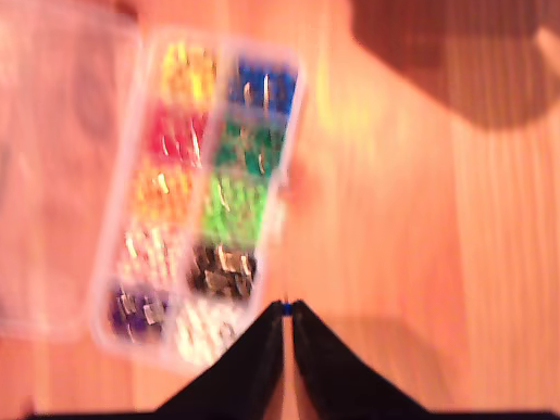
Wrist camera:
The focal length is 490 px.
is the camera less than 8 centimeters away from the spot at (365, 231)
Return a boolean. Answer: False
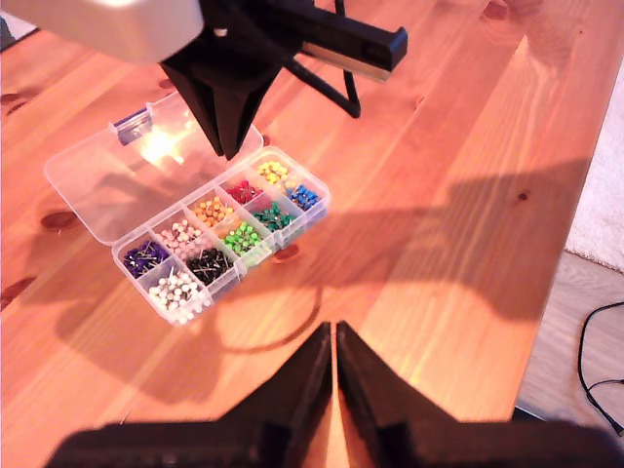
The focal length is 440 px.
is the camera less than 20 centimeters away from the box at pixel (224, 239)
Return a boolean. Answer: False
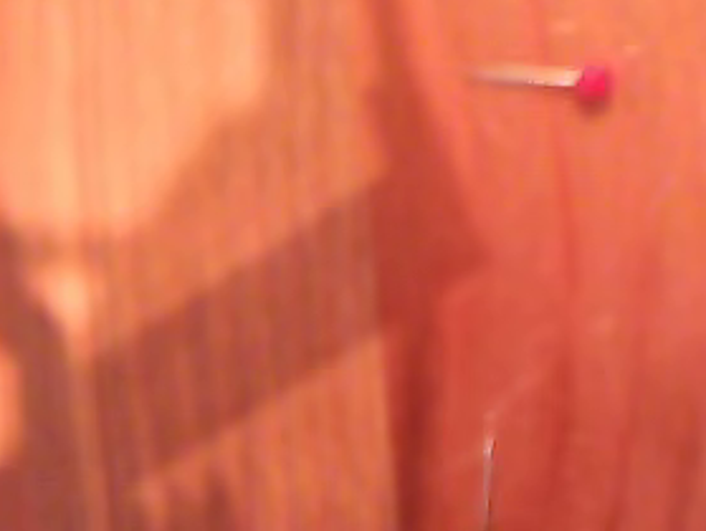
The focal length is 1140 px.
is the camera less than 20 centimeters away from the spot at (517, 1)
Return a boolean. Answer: True
